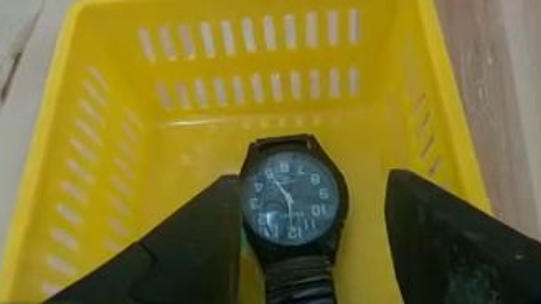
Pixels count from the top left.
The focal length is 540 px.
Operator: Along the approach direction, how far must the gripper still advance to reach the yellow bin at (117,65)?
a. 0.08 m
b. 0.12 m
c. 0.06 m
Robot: a
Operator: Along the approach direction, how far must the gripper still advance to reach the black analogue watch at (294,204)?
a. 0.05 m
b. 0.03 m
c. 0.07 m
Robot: a
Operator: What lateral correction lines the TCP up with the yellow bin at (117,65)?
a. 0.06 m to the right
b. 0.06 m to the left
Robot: b
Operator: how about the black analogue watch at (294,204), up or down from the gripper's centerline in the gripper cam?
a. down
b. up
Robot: a
